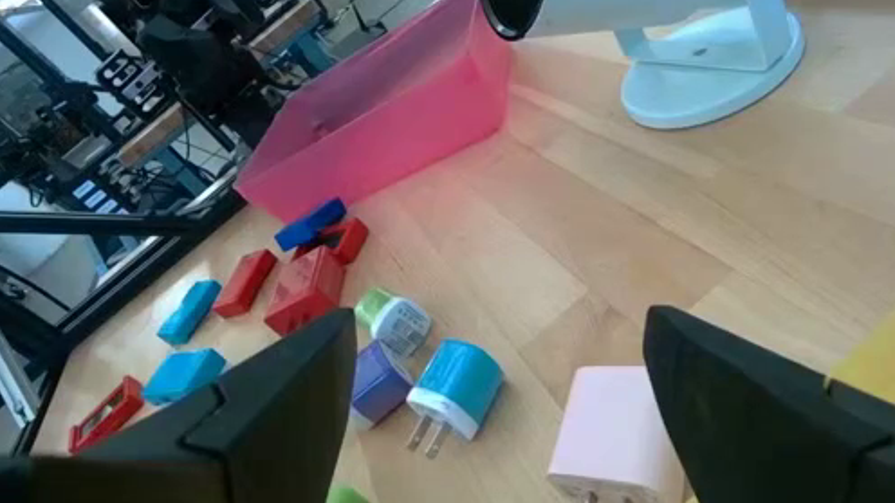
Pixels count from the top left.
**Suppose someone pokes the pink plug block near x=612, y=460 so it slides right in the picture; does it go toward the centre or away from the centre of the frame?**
away from the centre

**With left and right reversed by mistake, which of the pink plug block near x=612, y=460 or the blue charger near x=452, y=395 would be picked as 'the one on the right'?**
the blue charger

